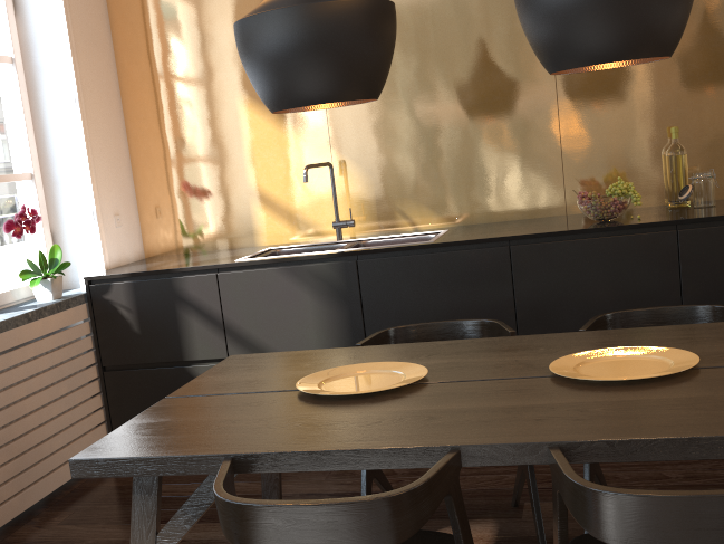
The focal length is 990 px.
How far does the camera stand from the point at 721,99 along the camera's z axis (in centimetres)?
441

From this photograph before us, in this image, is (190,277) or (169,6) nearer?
(190,277)

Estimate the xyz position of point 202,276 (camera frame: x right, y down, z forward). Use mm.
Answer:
(-699, 20, 4291)

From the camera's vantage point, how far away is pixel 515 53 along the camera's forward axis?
456cm

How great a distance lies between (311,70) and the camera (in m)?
2.37

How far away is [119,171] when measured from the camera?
492 cm

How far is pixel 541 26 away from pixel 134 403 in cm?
285

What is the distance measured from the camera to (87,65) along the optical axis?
4.70 meters

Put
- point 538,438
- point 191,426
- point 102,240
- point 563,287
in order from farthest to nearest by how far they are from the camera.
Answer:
point 102,240 → point 563,287 → point 191,426 → point 538,438

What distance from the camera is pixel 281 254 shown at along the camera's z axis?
471 centimetres

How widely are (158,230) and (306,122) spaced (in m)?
0.96

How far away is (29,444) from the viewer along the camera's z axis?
3888mm

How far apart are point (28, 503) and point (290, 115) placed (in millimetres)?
2184

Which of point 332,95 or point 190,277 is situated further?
point 190,277

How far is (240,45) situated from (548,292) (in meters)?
1.95

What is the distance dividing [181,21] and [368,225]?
4.47 feet

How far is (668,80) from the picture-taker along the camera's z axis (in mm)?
4438

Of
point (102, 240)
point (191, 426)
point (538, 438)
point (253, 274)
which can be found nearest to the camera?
point (538, 438)

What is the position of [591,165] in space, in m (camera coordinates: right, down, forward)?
(1.03, -0.48, 4.56)

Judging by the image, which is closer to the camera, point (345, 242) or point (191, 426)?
point (191, 426)

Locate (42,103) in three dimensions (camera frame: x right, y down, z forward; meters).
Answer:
(-1.50, -0.79, 4.59)

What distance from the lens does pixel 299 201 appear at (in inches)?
192

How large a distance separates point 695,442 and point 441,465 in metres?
0.48
